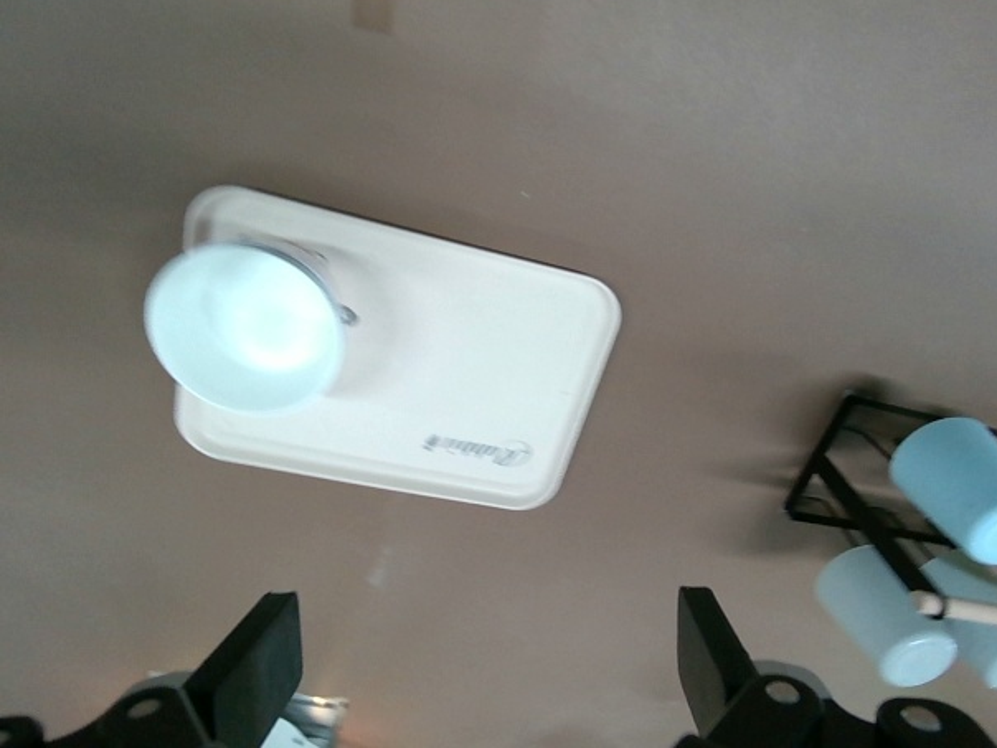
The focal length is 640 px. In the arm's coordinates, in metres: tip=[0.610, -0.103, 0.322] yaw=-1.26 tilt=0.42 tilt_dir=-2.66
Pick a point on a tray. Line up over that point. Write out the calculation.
Tray: at (496, 369)
Spot straight below the gripper: (481, 225)
Error right in the image ≈ 0.005 m
Error up in the image ≈ -0.114 m
Image right, in the arm's axes = (cos(yaw), sin(yaw)) = (cos(-1.26), sin(-1.26)) = (0.306, -0.952)
Image up, in the arm's axes = (-sin(yaw), cos(yaw)) = (0.952, 0.306)
Move = error right × image right + error up × image up = 0.005 × (0.306, -0.952) + (-0.114) × (0.952, 0.306) = (-0.107, -0.040) m
Goal = tip + move = (0.610, -0.103) + (-0.107, -0.040) = (0.503, -0.143) m
Length of the move = √((-0.107)² + (-0.040)²) = 0.114 m
Already lined up (within 0.02 m)? 0.114 ≥ 0.02, so no
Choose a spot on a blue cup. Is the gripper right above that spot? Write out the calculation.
Blue cup: at (971, 487)
Spot straight below the gripper: (481, 225)
Error right in the image ≈ 0.316 m
Error up in the image ≈ -0.150 m
Image right, in the arm's axes = (cos(yaw), sin(yaw)) = (cos(-1.26), sin(-1.26)) = (0.306, -0.952)
Image up, in the arm's axes = (-sin(yaw), cos(yaw)) = (0.952, 0.306)
Move = error right × image right + error up × image up = 0.316 × (0.306, -0.952) + (-0.150) × (0.952, 0.306) = (-0.046, -0.347) m
Goal = tip + move = (0.610, -0.103) + (-0.046, -0.347) = (0.564, -0.450) m
Length of the move = √((-0.046)² + (-0.347)²) = 0.350 m
Lined up (within 0.02 m)? 0.350 ≥ 0.02, so no
